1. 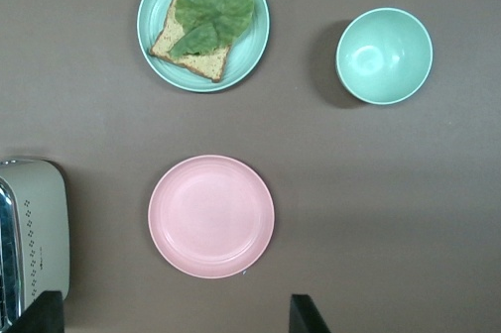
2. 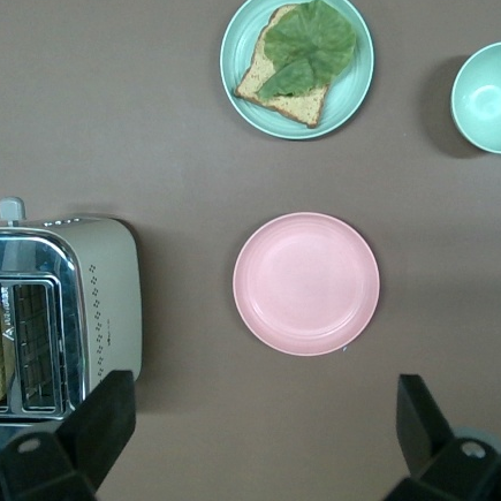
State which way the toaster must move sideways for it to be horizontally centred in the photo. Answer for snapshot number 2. Right
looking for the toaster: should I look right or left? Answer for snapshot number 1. Left
